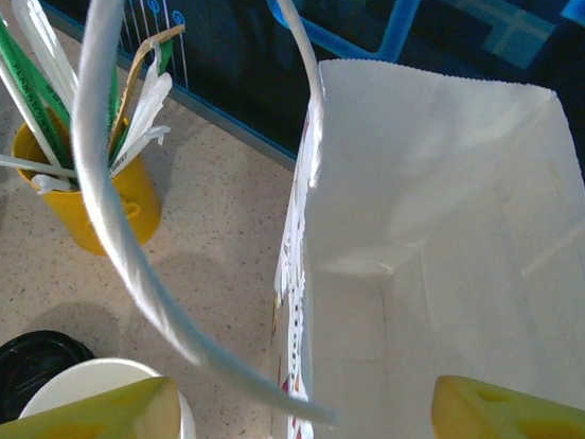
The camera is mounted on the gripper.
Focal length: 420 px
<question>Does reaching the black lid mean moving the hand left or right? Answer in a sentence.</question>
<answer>Compared with the jaws, the black lid is off to the left.</answer>
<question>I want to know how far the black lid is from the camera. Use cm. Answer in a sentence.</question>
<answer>The depth of the black lid is 32.6 cm.</answer>
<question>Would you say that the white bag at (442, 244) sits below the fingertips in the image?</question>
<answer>Nope.</answer>
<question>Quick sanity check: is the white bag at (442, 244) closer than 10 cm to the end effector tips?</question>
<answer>nope</answer>
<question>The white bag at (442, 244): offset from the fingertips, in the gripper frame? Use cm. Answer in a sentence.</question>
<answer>In the end effector's own frame, reaching the white bag at (442, 244) takes a move of 10.0 cm to the right, 6.0 cm down and 19.8 cm forward.</answer>
